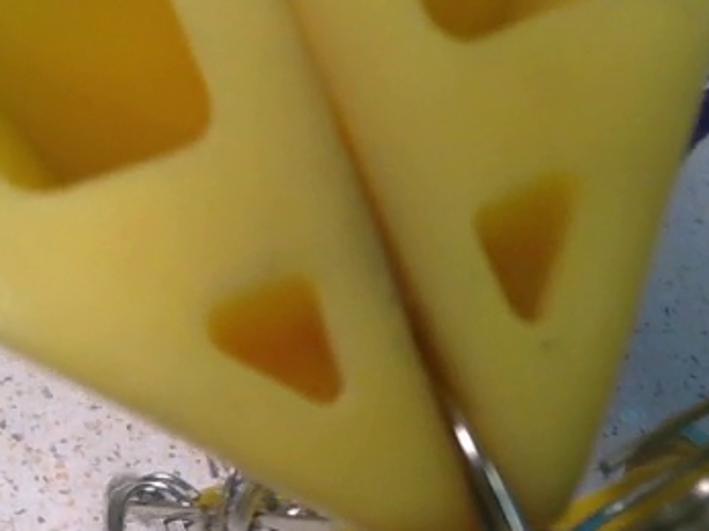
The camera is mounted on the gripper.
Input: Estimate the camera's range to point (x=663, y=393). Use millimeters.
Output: Around 306 mm.
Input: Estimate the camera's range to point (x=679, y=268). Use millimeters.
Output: Around 342 mm.
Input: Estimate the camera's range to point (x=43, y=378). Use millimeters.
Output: Around 293 mm.
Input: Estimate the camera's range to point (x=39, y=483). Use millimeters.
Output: Around 269 mm.
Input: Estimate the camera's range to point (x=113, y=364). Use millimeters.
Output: Around 34 mm.
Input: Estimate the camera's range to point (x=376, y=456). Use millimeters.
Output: Around 35 mm.
